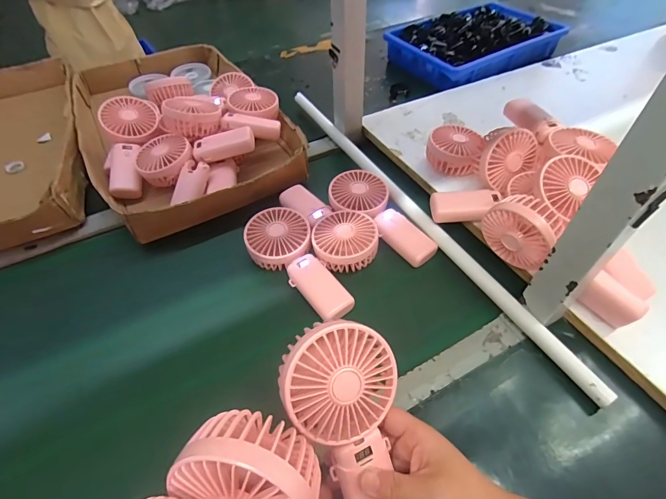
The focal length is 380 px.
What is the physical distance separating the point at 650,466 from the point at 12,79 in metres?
1.20

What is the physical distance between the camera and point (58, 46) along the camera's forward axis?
4.893 ft

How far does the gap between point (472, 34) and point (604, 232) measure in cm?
71.4

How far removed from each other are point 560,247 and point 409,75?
61.4cm

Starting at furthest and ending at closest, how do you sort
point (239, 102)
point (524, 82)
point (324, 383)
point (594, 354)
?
point (524, 82), point (239, 102), point (594, 354), point (324, 383)

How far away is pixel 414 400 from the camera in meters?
0.39

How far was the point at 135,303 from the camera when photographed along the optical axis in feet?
2.35

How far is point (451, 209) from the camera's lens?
498 mm

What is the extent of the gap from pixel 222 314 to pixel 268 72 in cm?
56.5

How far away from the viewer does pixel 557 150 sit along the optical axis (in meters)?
0.48

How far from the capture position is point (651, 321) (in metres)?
0.43

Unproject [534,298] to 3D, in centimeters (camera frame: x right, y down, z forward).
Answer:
(22.2, 5.4, 41.5)

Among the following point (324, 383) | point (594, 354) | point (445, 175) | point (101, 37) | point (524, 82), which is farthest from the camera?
point (101, 37)

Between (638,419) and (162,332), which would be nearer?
(638,419)

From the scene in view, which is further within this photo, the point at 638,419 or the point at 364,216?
the point at 364,216

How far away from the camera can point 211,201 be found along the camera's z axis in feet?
1.75

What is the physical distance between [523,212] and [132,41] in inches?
68.60

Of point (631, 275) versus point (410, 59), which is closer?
point (631, 275)

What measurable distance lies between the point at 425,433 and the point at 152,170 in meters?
0.53

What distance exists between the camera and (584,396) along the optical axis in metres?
0.38

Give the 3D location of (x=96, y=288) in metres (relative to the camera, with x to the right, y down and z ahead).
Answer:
(-0.411, 0.067, 0.657)

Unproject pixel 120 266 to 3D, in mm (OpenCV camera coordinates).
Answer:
(-383, 31, 683)

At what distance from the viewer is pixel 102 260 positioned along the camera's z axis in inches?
25.74
